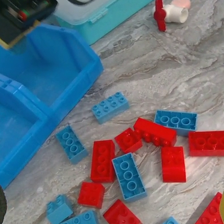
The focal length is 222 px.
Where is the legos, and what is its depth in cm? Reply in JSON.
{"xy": [128, 176], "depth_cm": 32.3}
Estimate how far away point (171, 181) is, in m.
0.311
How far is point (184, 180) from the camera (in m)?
0.304
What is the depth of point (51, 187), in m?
0.362
